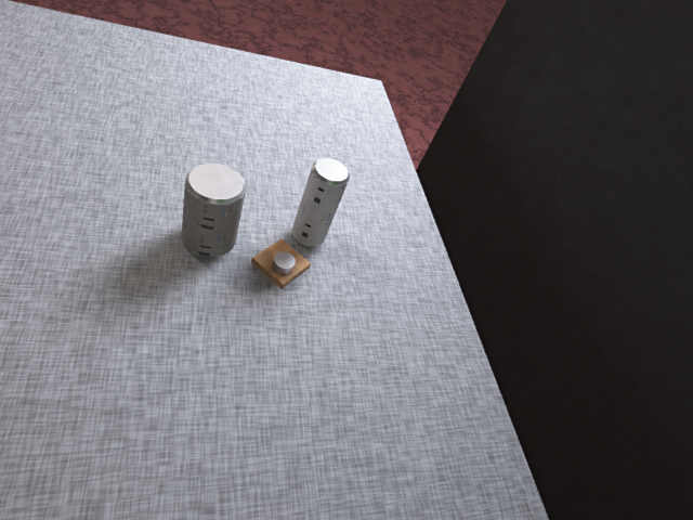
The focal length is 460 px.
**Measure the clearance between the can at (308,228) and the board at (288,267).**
0.8 in

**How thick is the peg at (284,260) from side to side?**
1.2 in

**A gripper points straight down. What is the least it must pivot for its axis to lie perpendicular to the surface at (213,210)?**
90 degrees

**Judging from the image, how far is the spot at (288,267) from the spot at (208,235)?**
4.4 in

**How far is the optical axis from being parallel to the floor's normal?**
44 degrees

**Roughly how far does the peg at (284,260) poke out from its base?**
0.7 in

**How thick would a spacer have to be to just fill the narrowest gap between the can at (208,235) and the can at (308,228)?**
3.4 in

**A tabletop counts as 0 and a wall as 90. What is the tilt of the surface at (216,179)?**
0 degrees

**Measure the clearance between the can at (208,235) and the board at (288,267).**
1.3 in

